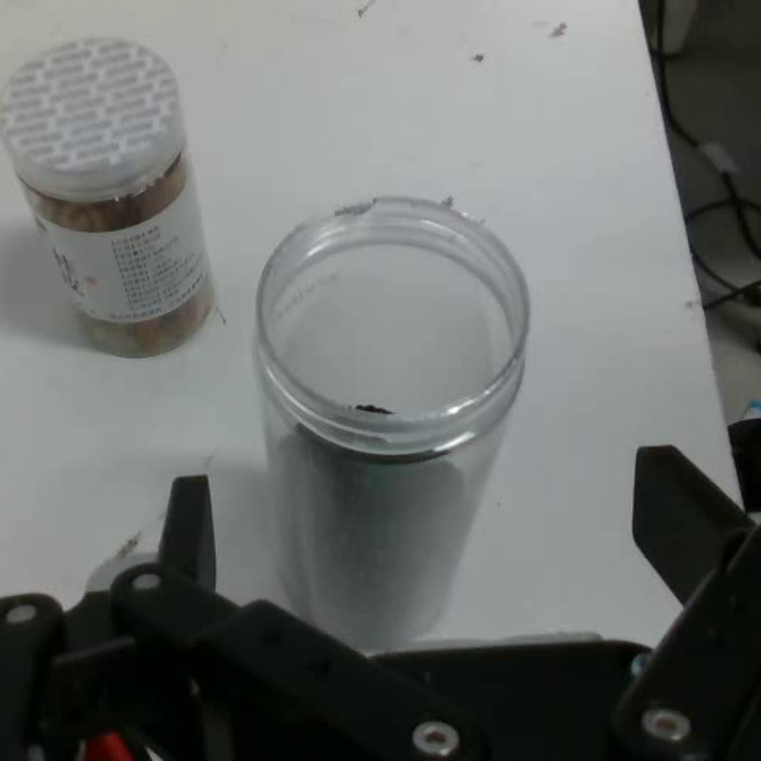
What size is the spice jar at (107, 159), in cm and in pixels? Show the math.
Real size ≈ 12.9 cm
Edge pixels: (63, 45), (180, 343)
Apparent size = √((180 - 63)² + (343 - 45)²) = 320 px
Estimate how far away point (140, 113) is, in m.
0.329
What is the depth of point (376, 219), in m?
0.221
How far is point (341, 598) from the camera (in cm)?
30.3
